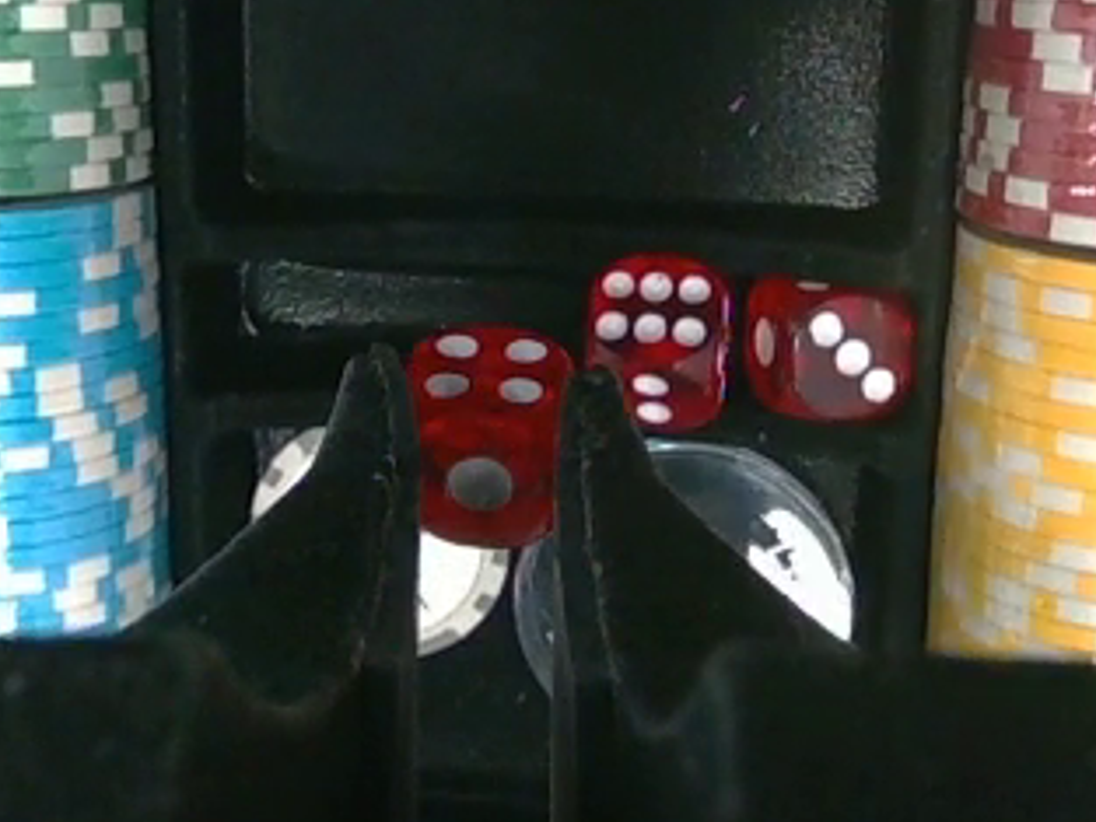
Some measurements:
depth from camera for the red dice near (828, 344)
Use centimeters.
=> 17.7 centimeters from the camera.
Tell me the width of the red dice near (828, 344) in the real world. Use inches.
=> Close to 0.8 inches.
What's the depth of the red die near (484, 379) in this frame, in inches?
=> Maybe 5.3 inches.
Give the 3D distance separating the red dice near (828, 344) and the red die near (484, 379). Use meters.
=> approx 0.061 meters
